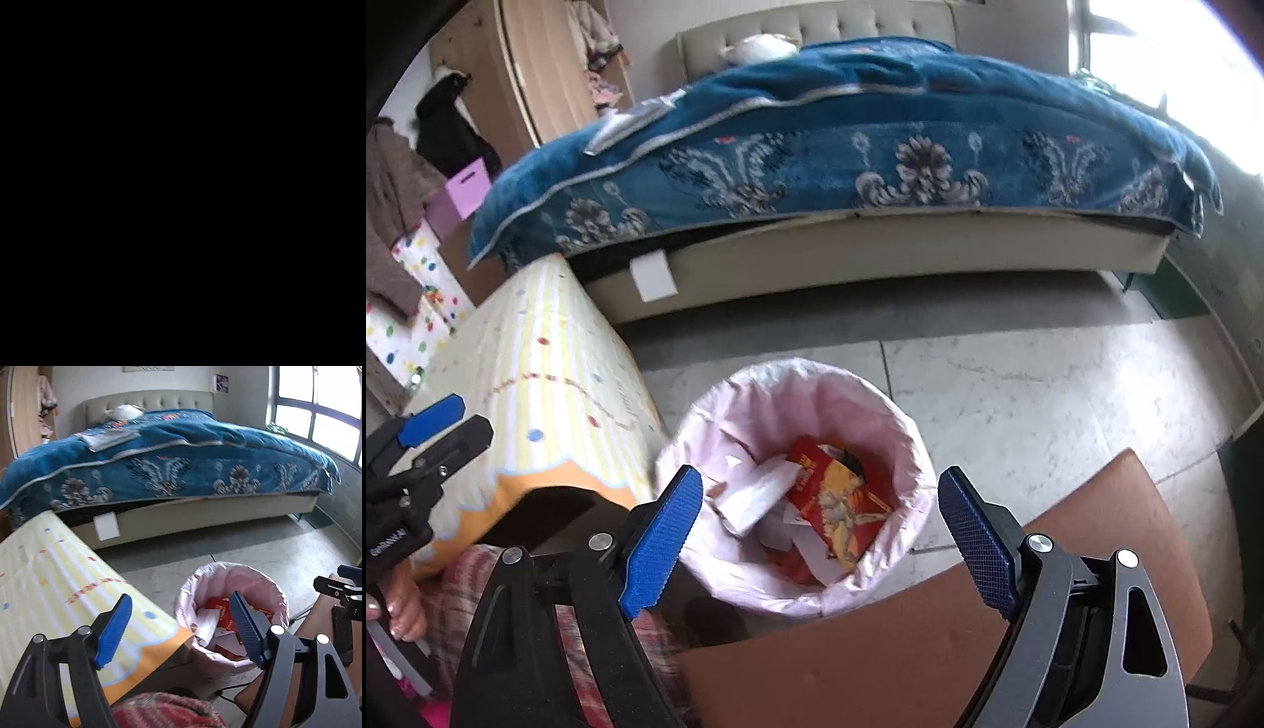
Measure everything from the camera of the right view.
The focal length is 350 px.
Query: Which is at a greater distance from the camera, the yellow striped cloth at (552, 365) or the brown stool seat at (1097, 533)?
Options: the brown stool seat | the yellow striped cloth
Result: the yellow striped cloth
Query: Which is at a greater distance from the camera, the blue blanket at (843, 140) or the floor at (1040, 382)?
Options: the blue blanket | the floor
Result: the floor
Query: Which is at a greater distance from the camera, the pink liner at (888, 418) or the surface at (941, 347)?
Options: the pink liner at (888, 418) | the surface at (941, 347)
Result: the surface at (941, 347)
